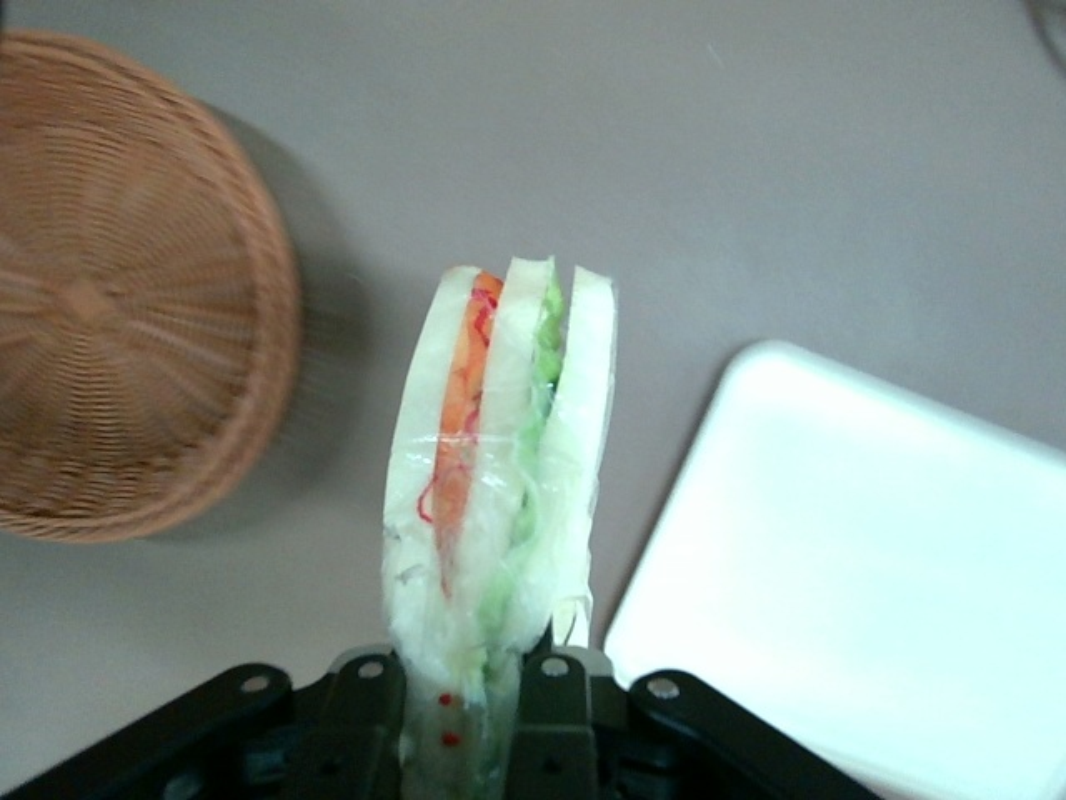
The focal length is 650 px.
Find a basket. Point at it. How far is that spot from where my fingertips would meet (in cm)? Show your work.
Where the fingertips would meet: pixel (489, 615), depth ≈ 16.3 cm
Basket: pixel (115, 300), depth ≈ 40.6 cm
Ahead = object depth - fingertip depth = 40.6 - 16.3 = 24.3 cm
Right of the fingertips ≈ -25.5 cm
Down from the fingertips ≈ -12.1 cm
Straight-line distance = sqrt(ahead^2 + right^2 + down^2) = sqrt(24.3^2 + (-25.5)^2 + (-12.1)^2) = 37.2 cm
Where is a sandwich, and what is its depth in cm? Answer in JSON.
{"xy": [495, 485], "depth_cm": 12.6}
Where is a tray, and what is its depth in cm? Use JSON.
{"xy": [865, 549], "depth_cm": 44.6}
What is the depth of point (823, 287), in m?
0.412
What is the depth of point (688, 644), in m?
0.460
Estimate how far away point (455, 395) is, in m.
0.137
